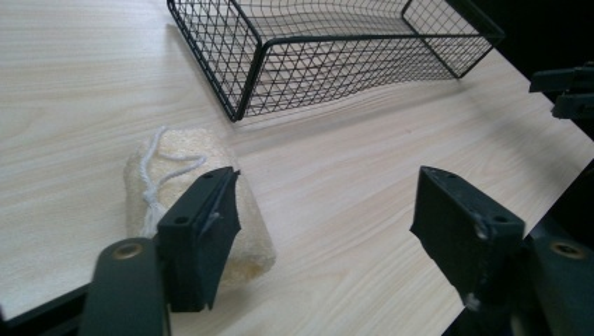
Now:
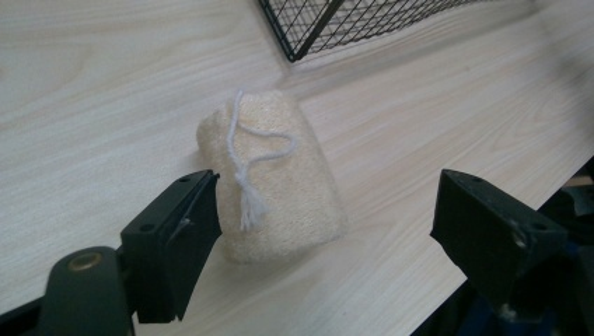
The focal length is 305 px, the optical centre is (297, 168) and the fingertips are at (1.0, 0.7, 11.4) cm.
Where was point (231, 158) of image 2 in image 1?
[143, 178]
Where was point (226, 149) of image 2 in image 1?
[140, 171]
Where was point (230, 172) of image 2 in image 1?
[141, 193]
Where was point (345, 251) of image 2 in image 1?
[290, 303]
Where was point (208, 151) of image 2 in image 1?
[128, 181]
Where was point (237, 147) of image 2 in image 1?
[152, 171]
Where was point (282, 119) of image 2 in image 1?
[201, 149]
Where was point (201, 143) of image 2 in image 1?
[125, 179]
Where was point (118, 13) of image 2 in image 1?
[75, 85]
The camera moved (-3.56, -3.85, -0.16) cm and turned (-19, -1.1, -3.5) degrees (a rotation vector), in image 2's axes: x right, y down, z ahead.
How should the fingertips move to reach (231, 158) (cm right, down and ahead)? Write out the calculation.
Same point in image 1: (143, 178)
Lens distortion: small
Corrected for the turn = (143, 178) rotated by (19, 1.1, 3.5) degrees = (146, 65)
Disparity in y = 65 - 158 = -93 px
Pixels from centre = 65 - 168 = -103 px
Depth = (focal length * move down - pixels from centre * move ahead) / disparity = (305 * (-3.85) - (-103) * (-0.16)) / (-93) = (-1174.25 - 16.48) / (-93) = -1190.73 / (-93) = 12.8 cm
Right of the camera = (x - centre x) * depth / focal length = (231 - 297) * 12.8 / 305 = -2.8 cm
Down from the camera = (y - centre y) * depth / focal length = (158 - 168) * 12.8 / 305 = -0.4 cm
Offset = (right, down, depth) - fingertips = (-2.8, -0.4, 12.8) - (1.0, 0.7, 11.4) = (-3.8, -1.1, 1.4) cm
Is that point where the fingertips would close? no
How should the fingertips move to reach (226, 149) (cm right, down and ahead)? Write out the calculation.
Same point in image 1: (140, 171)
Lens distortion: small
Corrected for the turn = (140, 171) rotated by (19, 1.1, 3.5) degrees = (142, 57)
Disparity in y = 57 - 149 = -92 px
Pixels from centre = 57 - 168 = -111 px
Depth = (focal length * move down - pixels from centre * move ahead) / disparity = (305 * (-3.85) - (-111) * (-0.16)) / (-92) = (-1174.25 - 17.76) / (-92) = -1192.01 / (-92) = 13.0 cm
Right of the camera = (x - centre x) * depth / focal length = (226 - 297) * 13.0 / 305 = -3.0 cm
Down from the camera = (y - centre y) * depth / focal length = (149 - 168) * 13.0 / 305 = -0.8 cm
Offset = (right, down, depth) - fingertips = (-3.0, -0.8, 13.0) - (1.0, 0.7, 11.4) = (-4.0, -1.5, 1.6) cm
Is that point where the fingertips would close? no
